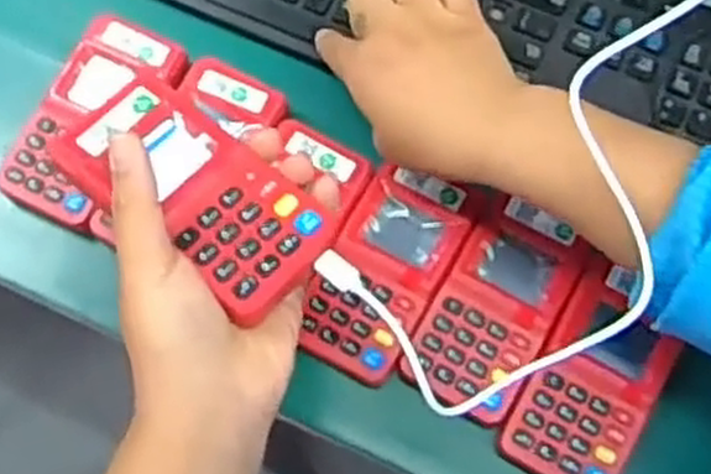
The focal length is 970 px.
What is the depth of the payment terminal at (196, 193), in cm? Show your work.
Edge pixels: (95, 110), (299, 285)
True span: about 11.6 cm
Span in the image = sqrt((299 - 95)^2 + (285 - 110)^2) = 269 px
Distance = focal length * true span / span in the image = 970 * 11.6 / 269 = 41.8 cm
